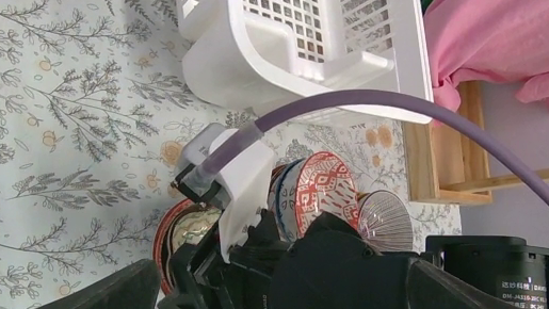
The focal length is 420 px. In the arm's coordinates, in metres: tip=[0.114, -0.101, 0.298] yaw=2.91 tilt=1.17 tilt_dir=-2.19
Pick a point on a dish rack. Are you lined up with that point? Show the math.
Dish rack: at (285, 28)
Where the gripper would land if lowered vertically: (67, 270)
Gap right in the picture ≈ 0.160 m
Gap up in the picture ≈ 0.249 m
Picture right, in the arm's axes = (cos(yaw), sin(yaw)) = (cos(2.91), sin(2.91)) = (-0.973, 0.230)
Picture up, in the arm's axes = (-sin(yaw), cos(yaw)) = (-0.230, -0.973)
Move = gap right * picture right + gap up * picture up = 0.160 * (-0.973, 0.230) + 0.249 * (-0.230, -0.973) = (-0.213, -0.205) m
Target = tip + move = (0.114, -0.101) + (-0.213, -0.205) = (-0.099, -0.306) m
Distance to move = sqrt((-0.213)^2 + (-0.205)^2) = 0.296 m
Lined up (within 0.02 m)? 0.296 >= 0.02, so no
